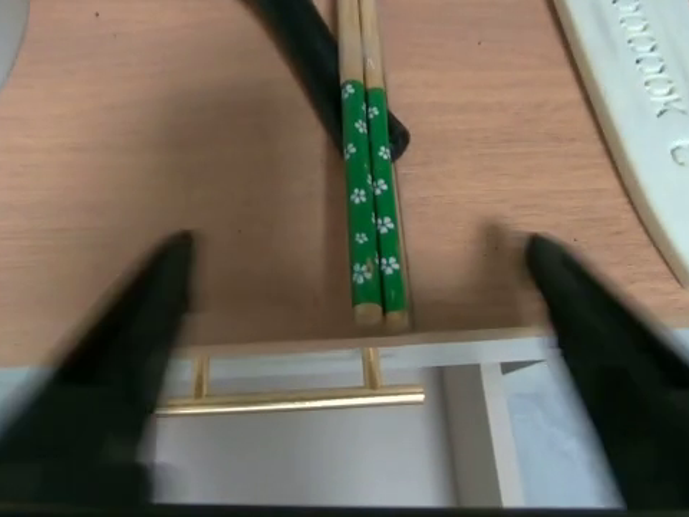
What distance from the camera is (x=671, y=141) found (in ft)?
0.59

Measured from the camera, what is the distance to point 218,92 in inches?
7.36

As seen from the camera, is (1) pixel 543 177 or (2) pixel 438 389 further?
(2) pixel 438 389

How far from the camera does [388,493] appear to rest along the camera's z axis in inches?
19.94

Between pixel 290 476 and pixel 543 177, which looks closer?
pixel 543 177

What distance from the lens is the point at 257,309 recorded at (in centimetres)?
15.8

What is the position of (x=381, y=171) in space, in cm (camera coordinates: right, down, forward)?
(1.2, -2.9, 15.7)

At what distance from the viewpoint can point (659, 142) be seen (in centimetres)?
18.0

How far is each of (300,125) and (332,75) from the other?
0.072 ft

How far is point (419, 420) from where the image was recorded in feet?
1.75

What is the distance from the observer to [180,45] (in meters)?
0.19

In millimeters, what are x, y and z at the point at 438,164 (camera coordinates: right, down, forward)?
(35, -35, 181)

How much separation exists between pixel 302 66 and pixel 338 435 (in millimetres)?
436

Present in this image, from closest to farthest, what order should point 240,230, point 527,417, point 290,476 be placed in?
1. point 240,230
2. point 290,476
3. point 527,417

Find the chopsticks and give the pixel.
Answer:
[369,187]

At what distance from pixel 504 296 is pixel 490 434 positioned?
296 mm

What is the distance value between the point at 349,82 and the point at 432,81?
0.04 meters

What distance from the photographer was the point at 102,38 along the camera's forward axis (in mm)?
191
